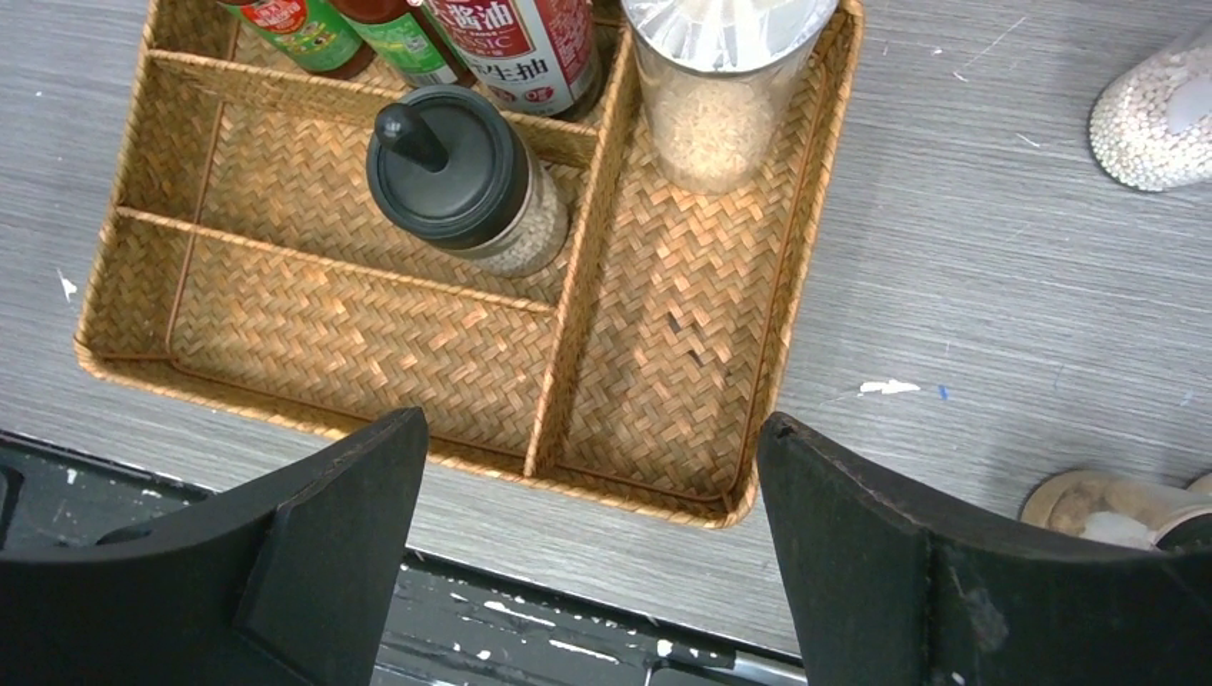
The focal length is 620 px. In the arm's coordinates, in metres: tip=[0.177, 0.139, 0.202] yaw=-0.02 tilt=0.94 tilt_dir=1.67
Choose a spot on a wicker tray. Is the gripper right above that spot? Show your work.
Wicker tray: at (590, 372)
Where the gripper would land: (644, 403)
Error right in the picture ≈ -0.029 m
Error up in the picture ≈ 0.017 m
Picture right, in the arm's axes = (cos(yaw), sin(yaw)) = (cos(-0.02), sin(-0.02)) = (1.000, -0.020)
Picture up, in the arm's axes = (-sin(yaw), cos(yaw)) = (0.020, 1.000)
Move = error right · picture right + error up · picture up = -0.029 · (1.000, -0.020) + 0.017 · (0.020, 1.000) = (-0.029, 0.018) m
Goal = tip + move = (0.177, 0.139) + (-0.029, 0.018) = (0.148, 0.157) m
Distance to move = √((-0.029)² + 0.018²) = 0.034 m
Lined up (within 0.02 m)? 0.034 ≥ 0.02, so no
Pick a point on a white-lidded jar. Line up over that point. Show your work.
White-lidded jar: at (721, 49)
Where the gripper would land: (644, 403)
Error right in the picture ≈ 0.035 m
Error up in the picture ≈ 0.111 m
Picture right, in the arm's axes = (cos(yaw), sin(yaw)) = (cos(-0.02), sin(-0.02)) = (1.000, -0.020)
Picture up, in the arm's axes = (-sin(yaw), cos(yaw)) = (0.020, 1.000)
Move = error right · picture right + error up · picture up = 0.035 · (1.000, -0.020) + 0.111 · (0.020, 1.000) = (0.037, 0.110) m
Goal = tip + move = (0.177, 0.139) + (0.037, 0.110) = (0.214, 0.249) m
Distance to move = √(0.037² + 0.110²) = 0.116 m
Lined up before moving (within 0.02 m)? 0.116 ≥ 0.02, so no
